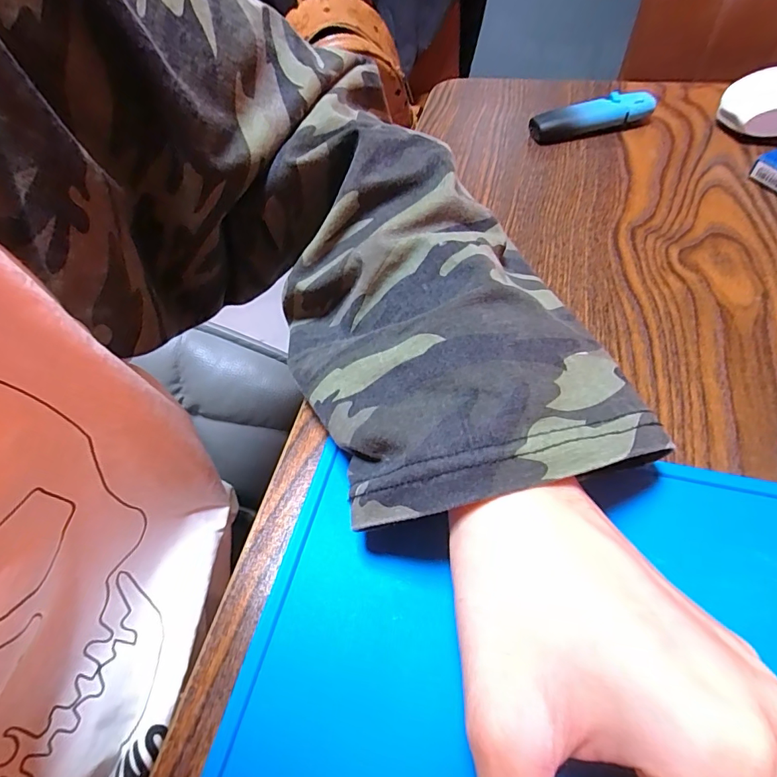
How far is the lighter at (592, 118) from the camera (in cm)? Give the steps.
Opposite edges: (529, 131), (657, 100)
Actual size ≈ 9.1 cm
Apparent size = √((657 − 529)² + (131 − 100)²) = 132 px
Focal length ≈ 460 px
Distance = focal length × actual size ÷ apparent size = 460 × 9.1 ÷ 132 = 31.7 cm
